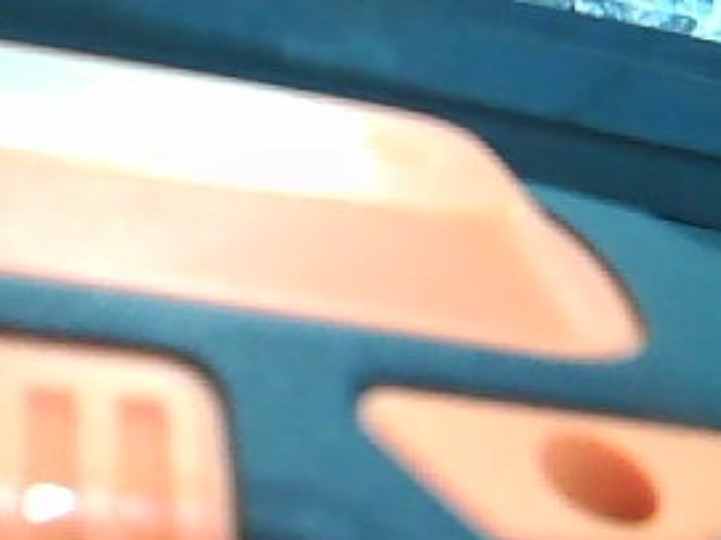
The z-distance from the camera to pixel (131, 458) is 6 cm.
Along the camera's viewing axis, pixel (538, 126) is 73 cm out.
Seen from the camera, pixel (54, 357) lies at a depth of 6 cm.
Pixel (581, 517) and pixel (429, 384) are 1 cm apart.
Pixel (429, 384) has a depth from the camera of 7 cm.
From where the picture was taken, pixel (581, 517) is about 6 cm away.
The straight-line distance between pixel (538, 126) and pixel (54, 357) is 68 cm.
